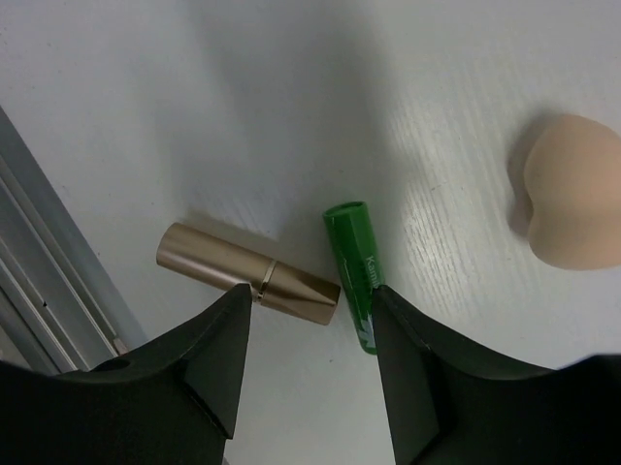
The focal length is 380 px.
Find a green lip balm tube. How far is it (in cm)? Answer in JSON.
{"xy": [347, 223], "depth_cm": 15.2}
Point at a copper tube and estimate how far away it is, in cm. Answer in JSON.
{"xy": [190, 252], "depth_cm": 16.2}
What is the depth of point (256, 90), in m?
0.15
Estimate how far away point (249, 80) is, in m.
0.15
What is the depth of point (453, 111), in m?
0.15
